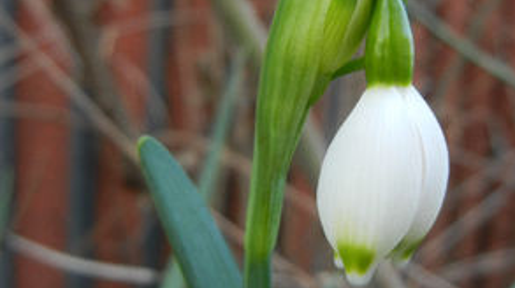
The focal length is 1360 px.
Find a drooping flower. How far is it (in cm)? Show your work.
Position in the image: (382, 180)
Edges: (355, 283), (406, 86)
Size in pixels = sqrt((406 - 355)**2 + (283 - 86)**2) = 203 px
Real size ~ 1.9 cm
Distance = focal length * real size / size in pixels = 1360 * 1.9 / 203 = 12.7 cm
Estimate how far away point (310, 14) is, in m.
0.128
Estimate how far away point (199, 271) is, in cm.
14.7
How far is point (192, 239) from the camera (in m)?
0.147
